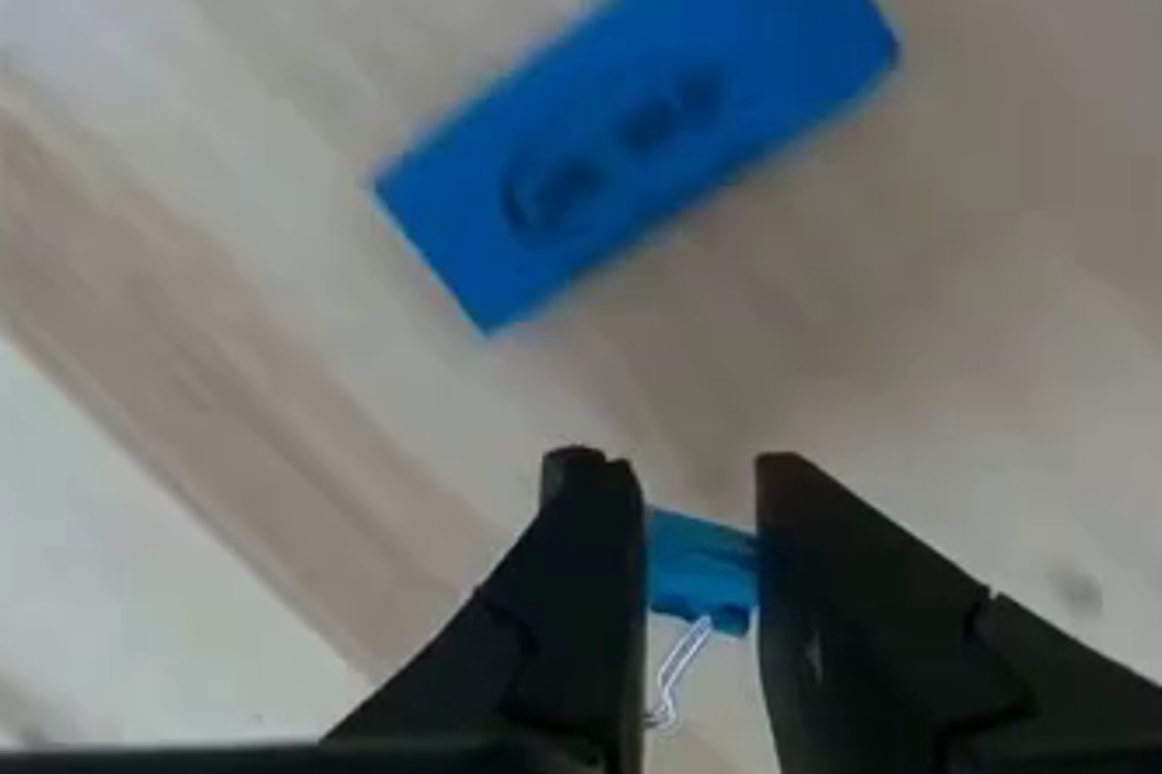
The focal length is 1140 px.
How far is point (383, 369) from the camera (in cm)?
12.8
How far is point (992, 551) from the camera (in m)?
0.121
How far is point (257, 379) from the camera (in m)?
0.131
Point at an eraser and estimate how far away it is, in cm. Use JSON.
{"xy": [736, 40], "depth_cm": 10.6}
